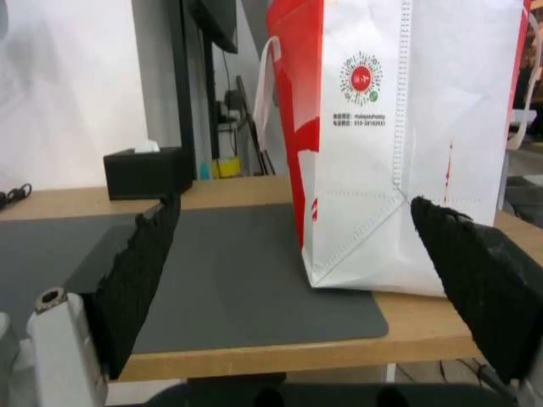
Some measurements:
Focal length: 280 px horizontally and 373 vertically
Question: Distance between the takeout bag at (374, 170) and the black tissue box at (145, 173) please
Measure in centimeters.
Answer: 60.9

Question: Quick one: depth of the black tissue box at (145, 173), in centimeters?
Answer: 71.9

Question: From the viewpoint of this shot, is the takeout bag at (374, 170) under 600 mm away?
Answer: Yes.

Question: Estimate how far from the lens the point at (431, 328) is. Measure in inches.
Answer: 11.7

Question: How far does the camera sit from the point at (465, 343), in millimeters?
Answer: 298

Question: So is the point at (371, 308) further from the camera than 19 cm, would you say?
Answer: Yes.

